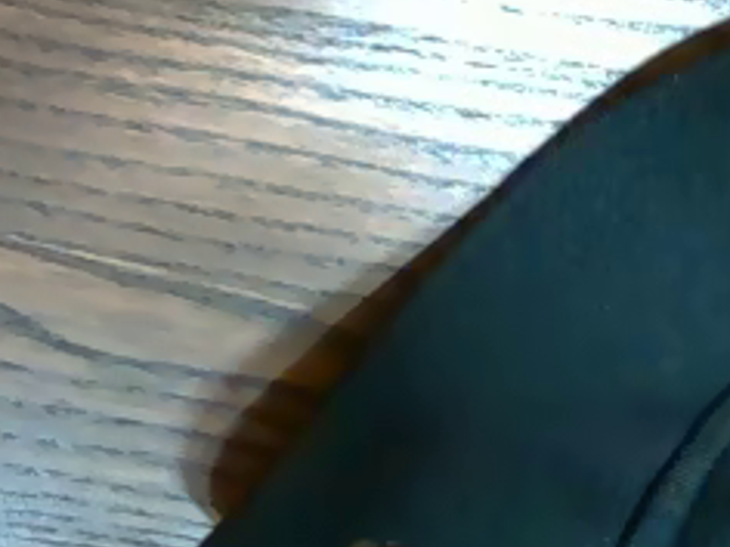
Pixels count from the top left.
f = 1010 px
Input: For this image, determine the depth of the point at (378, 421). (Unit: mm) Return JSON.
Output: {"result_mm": 161}
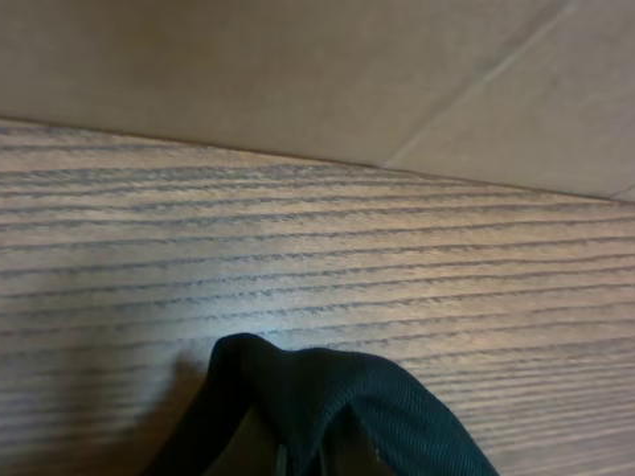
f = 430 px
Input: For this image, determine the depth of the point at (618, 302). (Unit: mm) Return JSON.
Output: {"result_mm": 215}
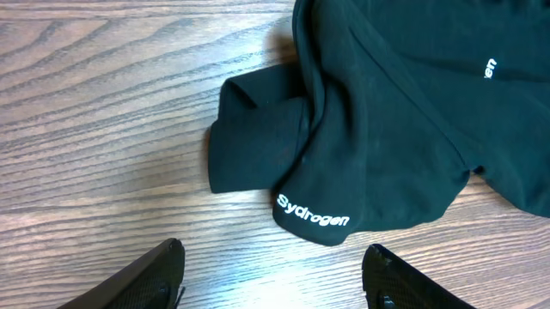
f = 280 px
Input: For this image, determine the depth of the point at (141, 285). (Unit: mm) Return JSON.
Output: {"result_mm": 67}
